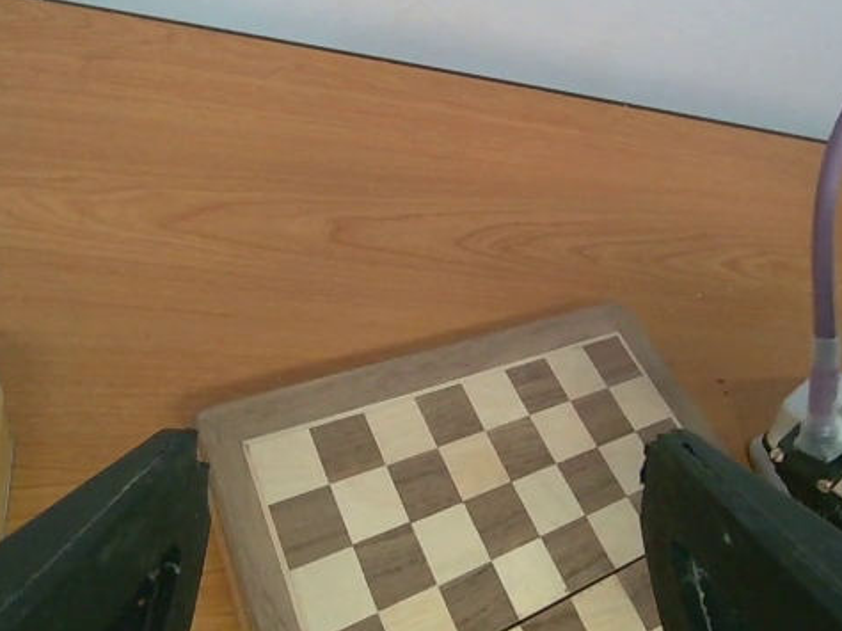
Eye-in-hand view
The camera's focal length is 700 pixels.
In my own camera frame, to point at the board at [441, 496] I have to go down.
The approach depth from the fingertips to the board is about 7.3 in.
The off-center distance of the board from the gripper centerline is 0.3 in right.
